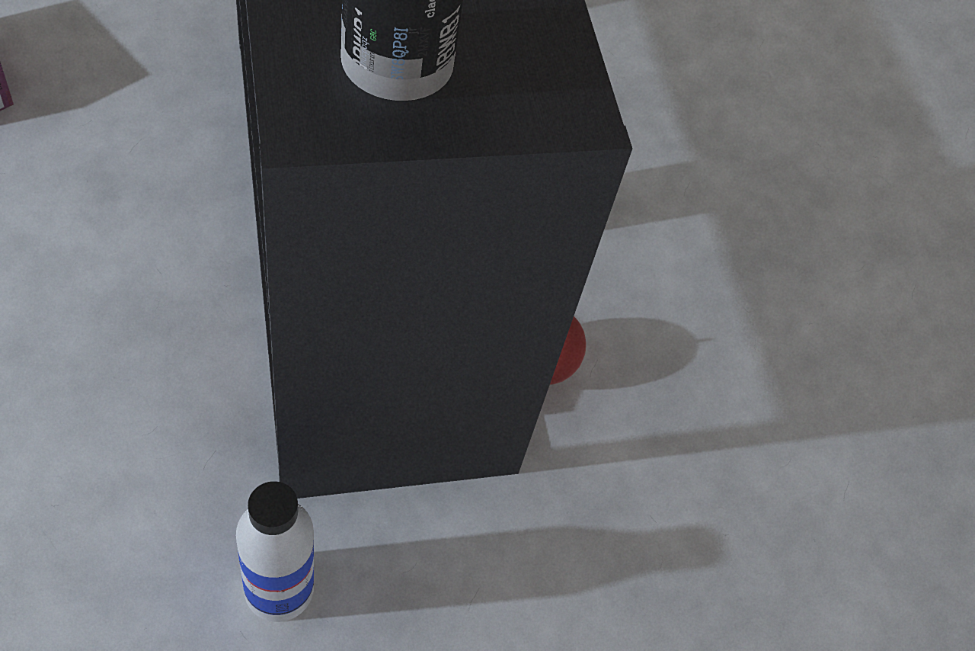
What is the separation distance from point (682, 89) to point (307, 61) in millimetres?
642

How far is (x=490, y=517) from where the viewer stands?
874mm

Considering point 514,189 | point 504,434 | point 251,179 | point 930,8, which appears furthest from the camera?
point 930,8

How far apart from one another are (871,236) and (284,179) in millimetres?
696

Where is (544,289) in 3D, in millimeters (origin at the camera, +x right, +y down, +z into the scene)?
(33, -21, 673)

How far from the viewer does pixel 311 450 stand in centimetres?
79.8

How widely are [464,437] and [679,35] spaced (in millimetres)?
568

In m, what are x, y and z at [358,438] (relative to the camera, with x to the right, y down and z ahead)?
(-0.089, 0.078, 0.796)

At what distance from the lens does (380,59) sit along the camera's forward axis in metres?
0.55

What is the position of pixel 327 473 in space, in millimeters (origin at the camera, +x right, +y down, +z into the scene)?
(-116, 108, 835)

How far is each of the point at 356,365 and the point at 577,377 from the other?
0.941 feet

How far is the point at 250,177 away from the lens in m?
1.02

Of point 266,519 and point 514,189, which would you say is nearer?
point 514,189

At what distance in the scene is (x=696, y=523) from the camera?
2.931 ft

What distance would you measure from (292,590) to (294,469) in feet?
0.30

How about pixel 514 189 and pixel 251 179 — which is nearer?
pixel 514 189

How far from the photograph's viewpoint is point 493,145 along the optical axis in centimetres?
56.5

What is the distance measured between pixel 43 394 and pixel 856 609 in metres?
0.64

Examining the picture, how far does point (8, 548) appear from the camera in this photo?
0.81m

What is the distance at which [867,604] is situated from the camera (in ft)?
2.87

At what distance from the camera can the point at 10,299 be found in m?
0.92

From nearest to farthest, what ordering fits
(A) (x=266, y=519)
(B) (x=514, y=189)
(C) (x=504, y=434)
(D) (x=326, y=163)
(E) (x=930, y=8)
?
(D) (x=326, y=163), (B) (x=514, y=189), (A) (x=266, y=519), (C) (x=504, y=434), (E) (x=930, y=8)
